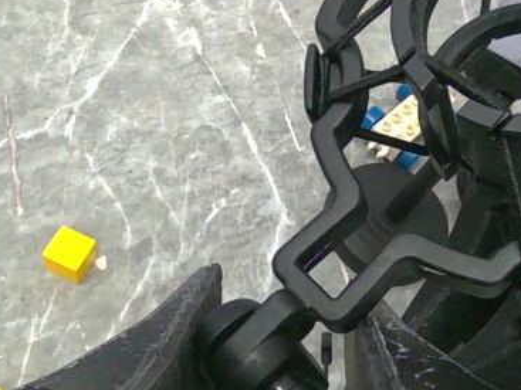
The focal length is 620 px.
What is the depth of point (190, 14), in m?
0.569
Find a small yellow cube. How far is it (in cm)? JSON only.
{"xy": [68, 254], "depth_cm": 40.7}
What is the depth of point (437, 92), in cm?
11.1
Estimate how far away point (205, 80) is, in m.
0.539
